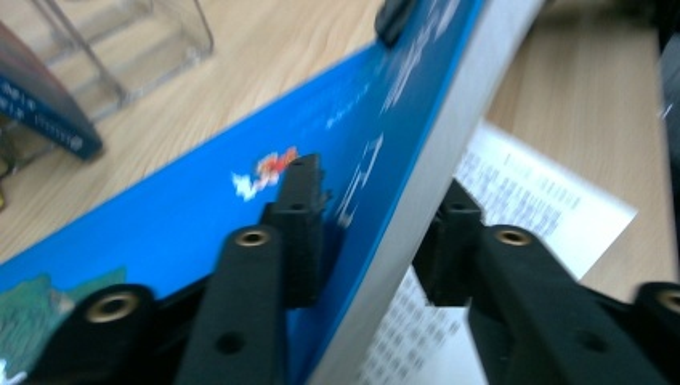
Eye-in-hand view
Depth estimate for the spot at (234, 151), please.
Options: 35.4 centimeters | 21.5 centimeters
21.5 centimeters
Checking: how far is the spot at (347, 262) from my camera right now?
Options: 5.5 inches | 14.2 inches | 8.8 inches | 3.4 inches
3.4 inches
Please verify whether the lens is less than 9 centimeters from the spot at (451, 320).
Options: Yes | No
No
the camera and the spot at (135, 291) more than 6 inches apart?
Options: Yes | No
No
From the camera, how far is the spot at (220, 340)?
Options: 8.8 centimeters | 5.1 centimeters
5.1 centimeters
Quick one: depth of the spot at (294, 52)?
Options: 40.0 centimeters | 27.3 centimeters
27.3 centimeters
